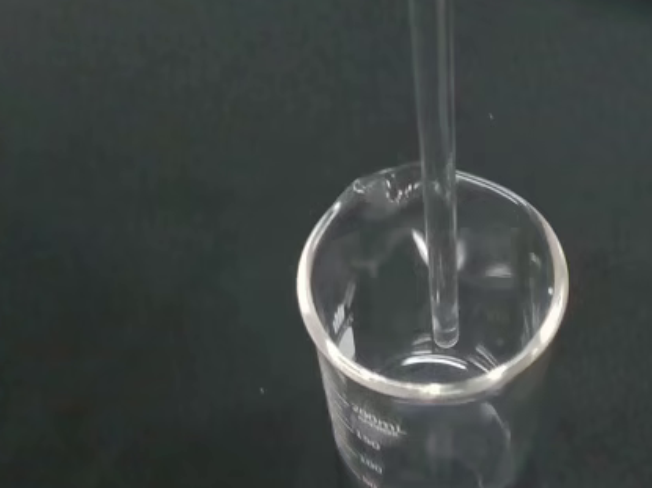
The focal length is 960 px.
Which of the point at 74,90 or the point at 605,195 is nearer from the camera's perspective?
the point at 605,195

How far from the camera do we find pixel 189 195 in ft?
1.258

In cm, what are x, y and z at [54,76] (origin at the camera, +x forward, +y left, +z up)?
(43.0, 12.0, 7.5)

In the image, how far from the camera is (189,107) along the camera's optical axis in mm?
411

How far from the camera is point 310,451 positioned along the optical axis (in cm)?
31.8

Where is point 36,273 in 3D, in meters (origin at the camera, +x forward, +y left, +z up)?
(0.368, 0.108, -0.011)

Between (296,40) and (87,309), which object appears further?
(296,40)

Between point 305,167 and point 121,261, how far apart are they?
81 mm

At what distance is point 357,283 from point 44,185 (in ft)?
0.580

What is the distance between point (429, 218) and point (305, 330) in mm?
91

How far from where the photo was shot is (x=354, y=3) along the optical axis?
439mm

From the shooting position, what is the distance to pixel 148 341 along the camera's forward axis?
1.138 ft

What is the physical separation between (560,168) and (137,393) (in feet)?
0.592

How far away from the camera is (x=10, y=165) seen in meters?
0.401

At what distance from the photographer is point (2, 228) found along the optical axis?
38.3cm

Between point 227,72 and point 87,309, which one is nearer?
point 87,309

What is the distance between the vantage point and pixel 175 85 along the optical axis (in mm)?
420
